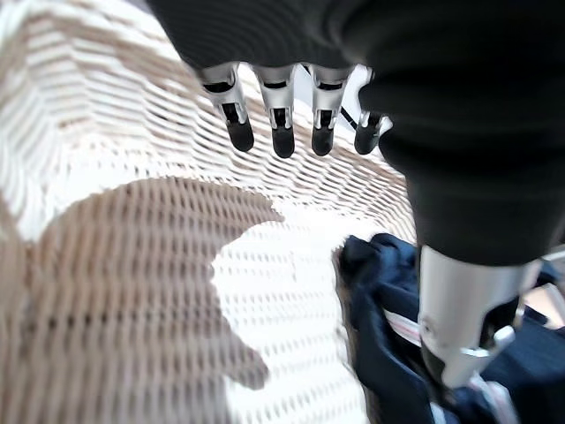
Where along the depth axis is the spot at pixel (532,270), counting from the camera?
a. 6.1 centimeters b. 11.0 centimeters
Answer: a. 6.1 centimeters
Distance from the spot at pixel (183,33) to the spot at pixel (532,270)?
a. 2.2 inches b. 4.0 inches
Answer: b. 4.0 inches
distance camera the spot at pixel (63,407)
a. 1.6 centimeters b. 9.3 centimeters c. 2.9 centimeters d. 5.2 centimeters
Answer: b. 9.3 centimeters
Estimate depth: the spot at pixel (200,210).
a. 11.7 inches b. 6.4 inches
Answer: b. 6.4 inches
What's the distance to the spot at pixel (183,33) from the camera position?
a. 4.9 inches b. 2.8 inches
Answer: b. 2.8 inches
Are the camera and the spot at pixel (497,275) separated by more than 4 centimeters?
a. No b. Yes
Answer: b. Yes
